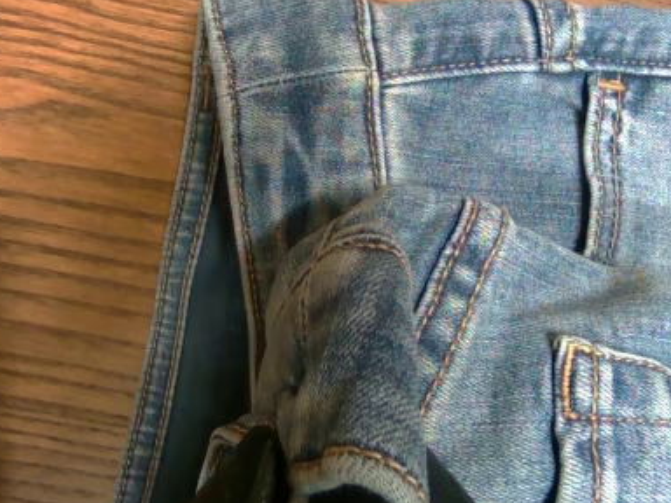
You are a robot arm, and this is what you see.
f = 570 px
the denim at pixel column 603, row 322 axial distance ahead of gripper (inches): 2.1
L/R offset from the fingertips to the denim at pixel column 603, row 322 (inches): right: 2.7
